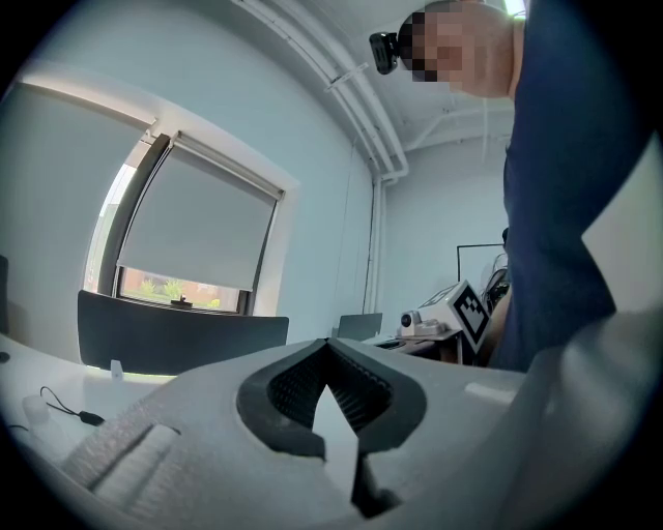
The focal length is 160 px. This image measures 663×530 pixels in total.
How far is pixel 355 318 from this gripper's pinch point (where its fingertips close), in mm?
1124

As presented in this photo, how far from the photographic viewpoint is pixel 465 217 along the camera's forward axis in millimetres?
1380

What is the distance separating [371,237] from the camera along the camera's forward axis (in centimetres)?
173.2

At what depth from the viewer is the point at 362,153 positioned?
5.485ft

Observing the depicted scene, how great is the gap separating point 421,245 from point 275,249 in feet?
5.072

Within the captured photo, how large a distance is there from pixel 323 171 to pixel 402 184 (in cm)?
139.2

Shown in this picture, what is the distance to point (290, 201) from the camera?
912 mm

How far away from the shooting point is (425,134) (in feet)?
4.764

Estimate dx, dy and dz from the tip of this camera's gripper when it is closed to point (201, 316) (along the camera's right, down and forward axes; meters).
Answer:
(-0.449, 0.128, 0.323)

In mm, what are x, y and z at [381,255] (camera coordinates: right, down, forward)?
(594, -98, 1747)

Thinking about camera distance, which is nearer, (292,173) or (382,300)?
(292,173)

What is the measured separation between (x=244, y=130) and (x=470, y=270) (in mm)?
1961

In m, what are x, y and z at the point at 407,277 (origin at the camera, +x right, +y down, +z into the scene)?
(0.857, 0.159, 1.621)

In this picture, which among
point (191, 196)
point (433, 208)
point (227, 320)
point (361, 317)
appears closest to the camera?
point (227, 320)

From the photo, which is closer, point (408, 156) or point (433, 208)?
point (433, 208)

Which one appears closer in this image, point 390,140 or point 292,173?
point 292,173

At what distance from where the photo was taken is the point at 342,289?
4.070 ft

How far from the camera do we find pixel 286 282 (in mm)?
803

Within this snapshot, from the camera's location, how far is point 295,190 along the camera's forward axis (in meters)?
0.915

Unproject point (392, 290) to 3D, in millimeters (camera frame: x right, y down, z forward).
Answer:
(699, 303, 1681)

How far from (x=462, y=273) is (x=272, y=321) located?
159.0cm

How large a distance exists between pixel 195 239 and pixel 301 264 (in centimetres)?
57.8

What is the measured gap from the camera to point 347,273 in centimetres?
131.1

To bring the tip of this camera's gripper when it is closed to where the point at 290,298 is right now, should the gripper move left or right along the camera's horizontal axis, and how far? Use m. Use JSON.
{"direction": "left", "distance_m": 0.222}

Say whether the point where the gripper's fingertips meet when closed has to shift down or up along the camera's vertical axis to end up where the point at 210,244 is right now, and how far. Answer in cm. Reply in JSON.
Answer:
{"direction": "up", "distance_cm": 14.9}

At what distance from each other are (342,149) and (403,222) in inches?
43.19

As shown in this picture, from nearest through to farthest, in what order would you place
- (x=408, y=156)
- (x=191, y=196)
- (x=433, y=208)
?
1. (x=191, y=196)
2. (x=433, y=208)
3. (x=408, y=156)
